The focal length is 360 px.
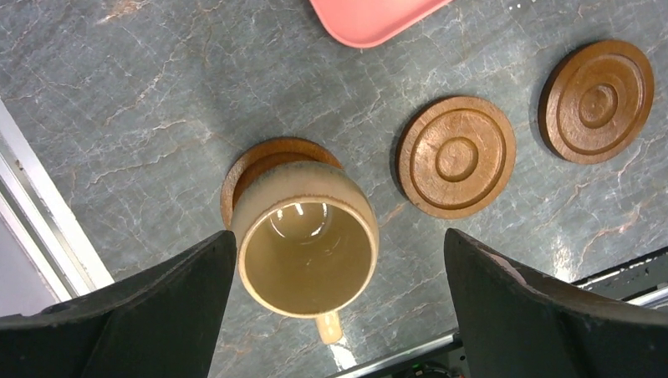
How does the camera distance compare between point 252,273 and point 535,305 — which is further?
point 252,273

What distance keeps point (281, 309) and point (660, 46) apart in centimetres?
40.1

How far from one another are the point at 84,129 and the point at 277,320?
0.228 metres

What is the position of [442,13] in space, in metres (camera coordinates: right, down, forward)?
(0.087, -0.140, 0.285)

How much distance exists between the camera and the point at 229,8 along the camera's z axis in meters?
0.263

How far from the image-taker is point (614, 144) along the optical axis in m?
0.332

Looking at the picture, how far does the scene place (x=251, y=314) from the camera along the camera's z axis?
33.9 centimetres

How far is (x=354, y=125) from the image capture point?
0.987 feet

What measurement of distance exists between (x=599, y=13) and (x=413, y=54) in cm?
17.0

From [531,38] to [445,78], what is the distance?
8.2 centimetres

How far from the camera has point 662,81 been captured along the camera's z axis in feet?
1.087

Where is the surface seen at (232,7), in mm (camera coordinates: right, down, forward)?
(-74, -131, 263)

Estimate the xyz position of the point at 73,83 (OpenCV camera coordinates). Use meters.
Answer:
(-0.187, -0.076, 0.262)

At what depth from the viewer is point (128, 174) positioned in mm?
286

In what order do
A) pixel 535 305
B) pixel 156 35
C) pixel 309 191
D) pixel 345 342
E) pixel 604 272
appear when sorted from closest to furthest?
pixel 535 305
pixel 309 191
pixel 156 35
pixel 345 342
pixel 604 272

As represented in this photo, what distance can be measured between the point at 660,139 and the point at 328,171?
13.76 inches

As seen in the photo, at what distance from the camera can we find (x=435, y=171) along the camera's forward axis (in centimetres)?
31.6

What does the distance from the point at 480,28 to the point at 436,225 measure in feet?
0.573

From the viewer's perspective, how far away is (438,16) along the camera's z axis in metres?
0.285

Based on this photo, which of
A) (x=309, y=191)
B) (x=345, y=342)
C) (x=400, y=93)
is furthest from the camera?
(x=345, y=342)

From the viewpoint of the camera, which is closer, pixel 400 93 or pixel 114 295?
pixel 114 295

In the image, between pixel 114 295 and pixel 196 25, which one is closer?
pixel 114 295

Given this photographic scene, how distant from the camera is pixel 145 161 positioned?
0.285 meters
